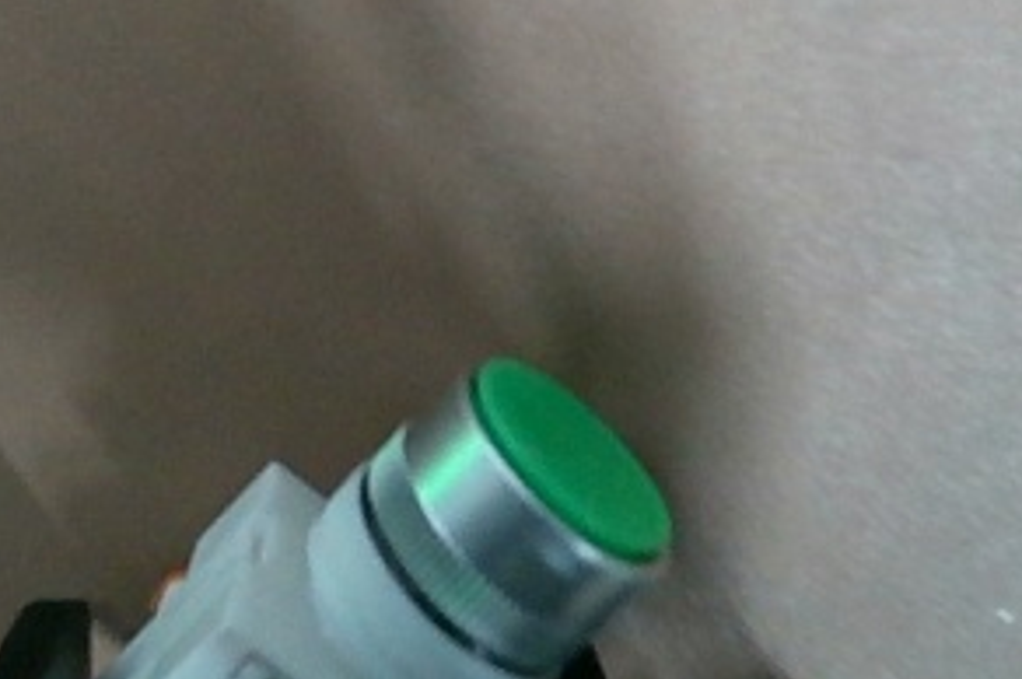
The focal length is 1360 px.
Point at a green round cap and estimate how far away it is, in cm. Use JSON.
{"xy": [575, 467], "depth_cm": 12.6}
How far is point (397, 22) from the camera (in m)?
0.127
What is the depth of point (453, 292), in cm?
13.6
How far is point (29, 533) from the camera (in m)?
0.154
